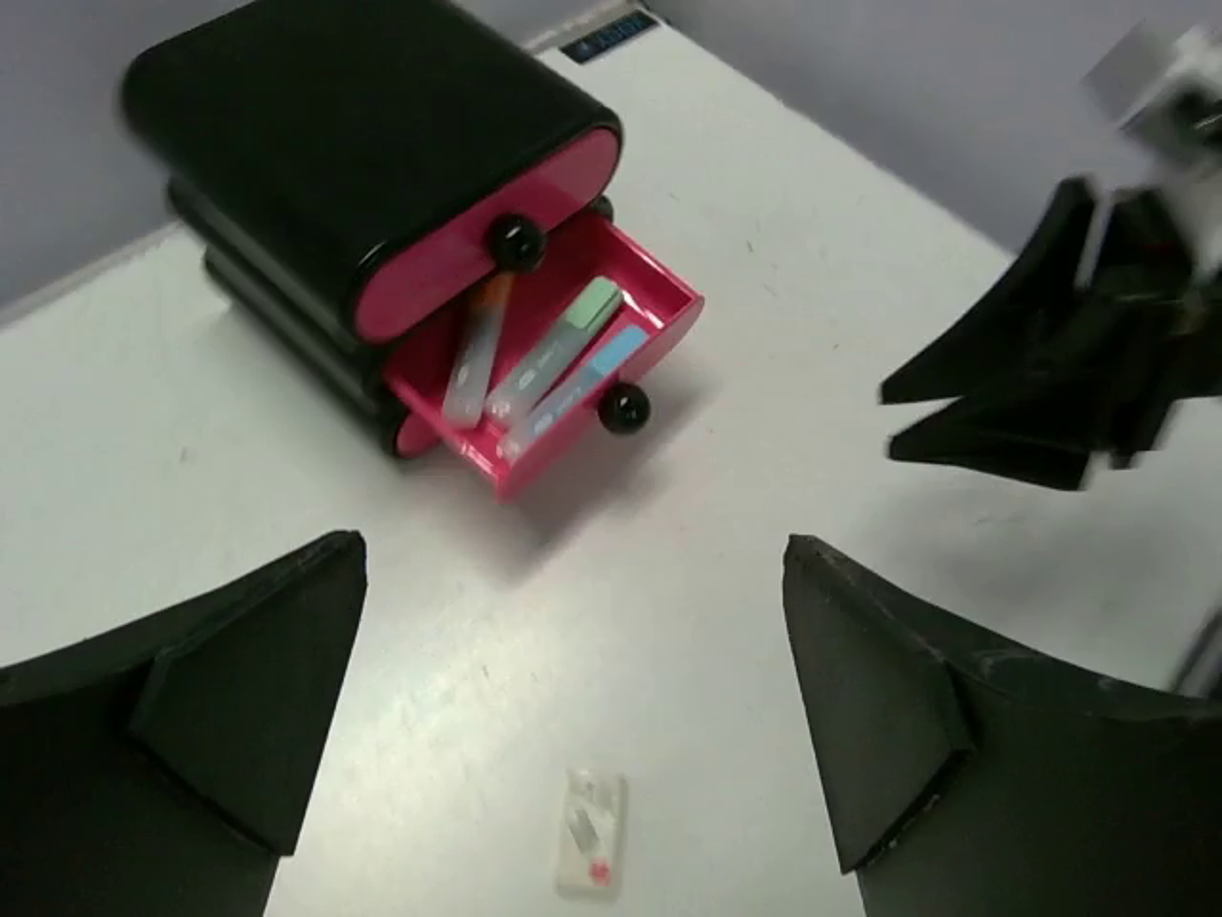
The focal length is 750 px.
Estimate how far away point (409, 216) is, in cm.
34.3
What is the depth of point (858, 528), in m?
0.493
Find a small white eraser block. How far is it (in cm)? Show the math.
Location: (590, 831)
Edge pixels: (561, 831), (621, 838)
Apparent span = √((621 - 561)² + (838 - 831)²) = 60 px
Actual span ≈ 3.2 cm
Distance from the camera = focal length × actual span / apparent span = 750 × 3.2 / 60 = 40.0 cm
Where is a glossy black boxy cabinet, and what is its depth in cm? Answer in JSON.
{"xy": [344, 115], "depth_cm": 37.0}
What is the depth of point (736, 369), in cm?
54.5
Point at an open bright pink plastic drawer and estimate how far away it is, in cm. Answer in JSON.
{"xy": [554, 430], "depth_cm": 40.5}
